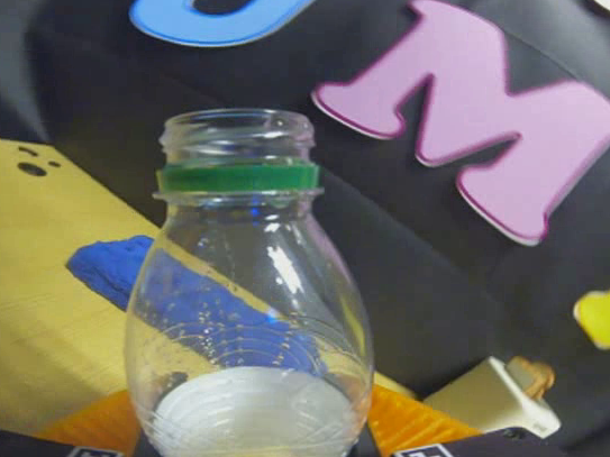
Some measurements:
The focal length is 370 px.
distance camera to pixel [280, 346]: 75 mm
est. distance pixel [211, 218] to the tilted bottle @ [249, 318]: 26 mm
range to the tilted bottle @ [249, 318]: 74 mm
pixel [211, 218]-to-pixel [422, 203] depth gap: 425 mm
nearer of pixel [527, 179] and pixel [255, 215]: Pixel [255, 215]
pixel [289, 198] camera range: 78 mm
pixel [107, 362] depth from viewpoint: 266 mm
